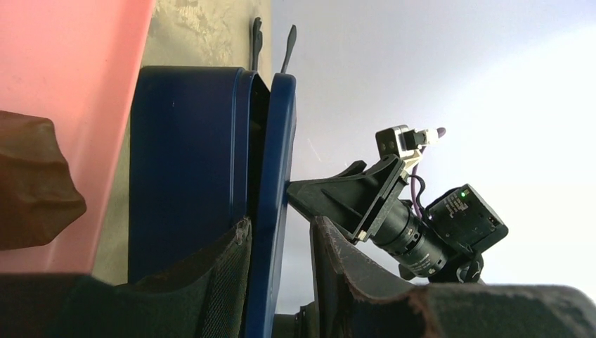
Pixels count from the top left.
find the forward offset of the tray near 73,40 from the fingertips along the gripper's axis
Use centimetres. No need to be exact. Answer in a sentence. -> The forward distance from the fingertips along the gripper's pointing direction to the tray near 73,40 is 3 cm.
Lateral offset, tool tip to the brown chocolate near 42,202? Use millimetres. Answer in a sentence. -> The left/right displacement of the brown chocolate near 42,202 relative to the tool tip is 65 mm left.
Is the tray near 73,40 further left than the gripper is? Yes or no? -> Yes
